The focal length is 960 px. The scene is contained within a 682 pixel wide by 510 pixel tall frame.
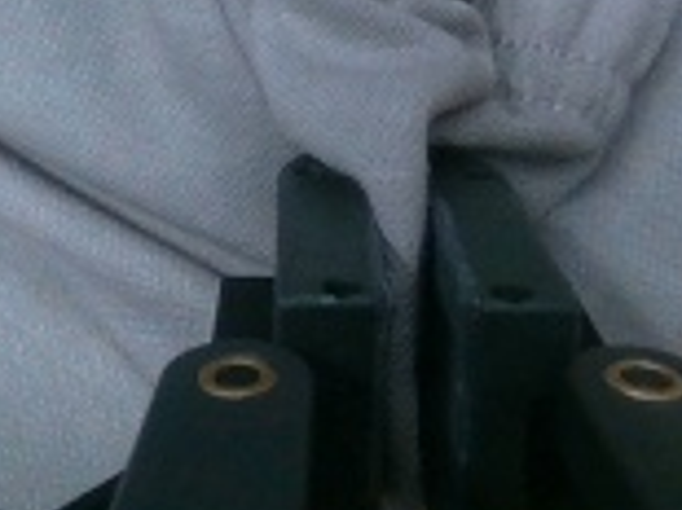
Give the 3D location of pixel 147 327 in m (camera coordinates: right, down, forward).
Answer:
(-0.020, 0.007, 0.098)

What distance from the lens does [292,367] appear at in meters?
0.07

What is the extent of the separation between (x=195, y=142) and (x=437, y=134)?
0.03 meters

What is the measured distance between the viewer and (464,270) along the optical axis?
8.1 centimetres

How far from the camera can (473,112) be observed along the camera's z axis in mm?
98

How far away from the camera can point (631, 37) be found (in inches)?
3.93

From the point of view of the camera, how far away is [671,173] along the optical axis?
0.328ft

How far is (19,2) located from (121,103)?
0.02 m

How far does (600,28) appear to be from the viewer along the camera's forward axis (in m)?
0.10

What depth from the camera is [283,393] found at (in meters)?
0.07

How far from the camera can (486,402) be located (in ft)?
0.26

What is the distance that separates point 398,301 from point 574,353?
1.9cm

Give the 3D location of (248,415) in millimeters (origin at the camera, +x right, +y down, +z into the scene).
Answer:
(-6, 11, 67)

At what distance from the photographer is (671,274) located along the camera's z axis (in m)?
0.10

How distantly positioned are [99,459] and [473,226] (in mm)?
43

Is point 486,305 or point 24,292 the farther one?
point 24,292

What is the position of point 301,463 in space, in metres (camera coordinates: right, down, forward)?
(-0.003, 0.013, 0.062)

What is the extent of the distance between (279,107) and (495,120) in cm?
2.2

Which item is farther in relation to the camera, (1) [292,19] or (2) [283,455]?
(1) [292,19]
